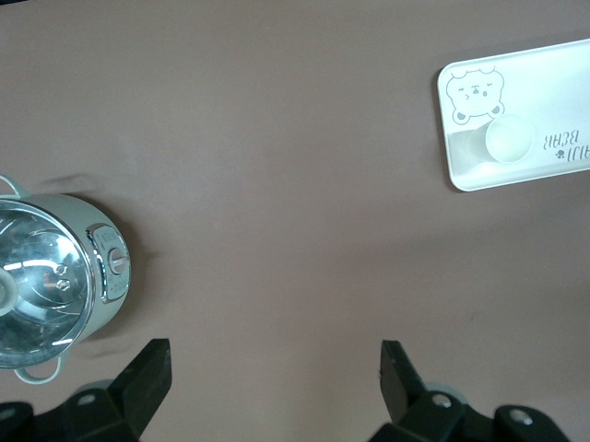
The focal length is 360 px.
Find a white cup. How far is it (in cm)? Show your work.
Position in the image: (502, 142)
Opposite edges: (500, 116), (500, 162)
Size in pixels = 162 - 116 = 46 px
Actual size ≈ 7.1 cm
Depth = focal length * actual size / size in pixels = 360 * 7.1 / 46 = 55.6 cm
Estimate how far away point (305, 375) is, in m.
0.661
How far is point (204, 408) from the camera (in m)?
0.662
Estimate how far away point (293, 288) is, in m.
0.644
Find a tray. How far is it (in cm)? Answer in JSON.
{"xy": [531, 129], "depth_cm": 54.6}
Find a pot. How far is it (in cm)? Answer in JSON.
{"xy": [64, 253], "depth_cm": 55.6}
